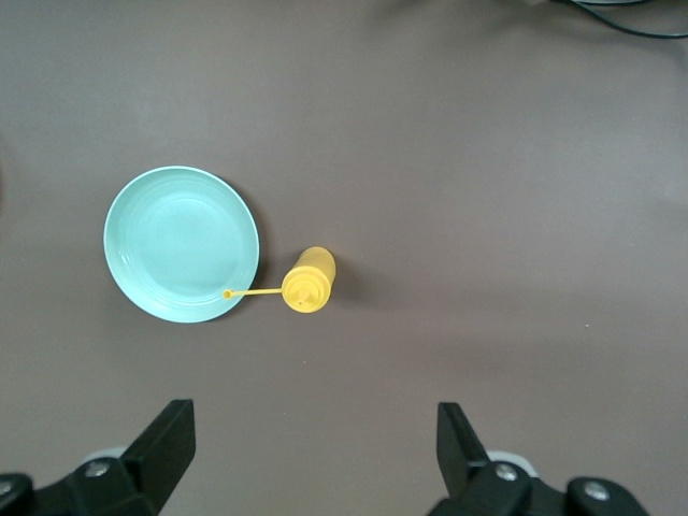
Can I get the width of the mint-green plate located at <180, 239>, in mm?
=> approx. 197 millimeters
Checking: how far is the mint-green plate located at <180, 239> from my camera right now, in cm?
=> approx. 54.1 centimeters
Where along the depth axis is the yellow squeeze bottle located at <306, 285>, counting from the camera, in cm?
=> approx. 39.8 centimeters
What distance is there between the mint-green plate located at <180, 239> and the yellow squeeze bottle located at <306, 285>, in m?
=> approx. 0.235 meters
